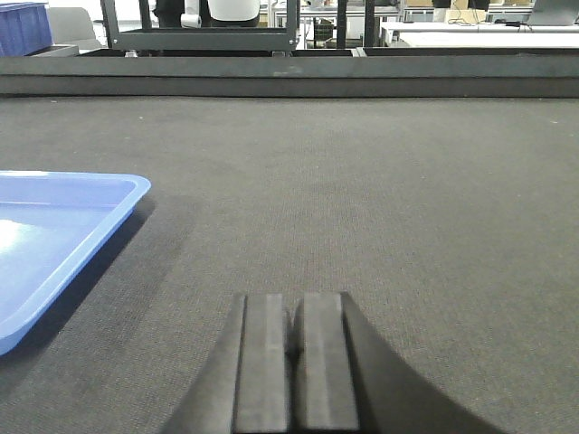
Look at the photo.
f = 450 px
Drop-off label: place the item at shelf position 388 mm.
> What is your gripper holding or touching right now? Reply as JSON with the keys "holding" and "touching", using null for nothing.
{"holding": null, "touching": null}
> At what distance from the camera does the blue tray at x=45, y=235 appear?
About 41.9 centimetres.
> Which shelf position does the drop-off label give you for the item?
388 mm
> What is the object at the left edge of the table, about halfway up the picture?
A shallow tray
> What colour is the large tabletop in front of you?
Dark grey
